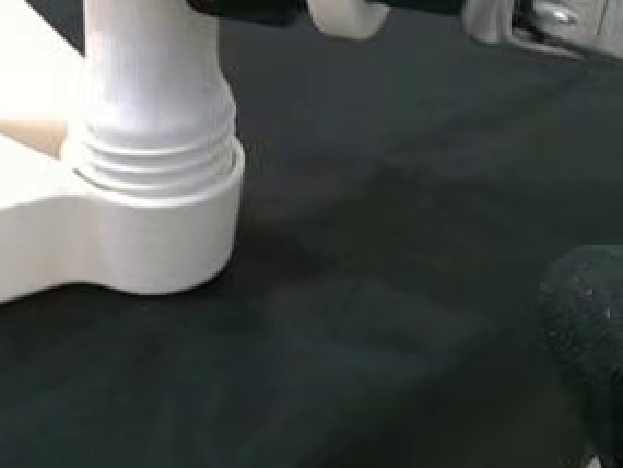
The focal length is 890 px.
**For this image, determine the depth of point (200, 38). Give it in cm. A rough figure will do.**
Around 23 centimetres.

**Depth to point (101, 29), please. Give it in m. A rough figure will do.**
Point (101, 29) sits about 0.22 metres away.

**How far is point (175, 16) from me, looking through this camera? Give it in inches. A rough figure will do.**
About 9 inches.

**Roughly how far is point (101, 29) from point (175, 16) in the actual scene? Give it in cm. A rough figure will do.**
Roughly 2 centimetres in a straight line.

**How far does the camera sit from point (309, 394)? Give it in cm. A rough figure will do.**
Looks like 24 centimetres.

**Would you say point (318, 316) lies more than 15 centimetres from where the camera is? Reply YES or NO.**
YES

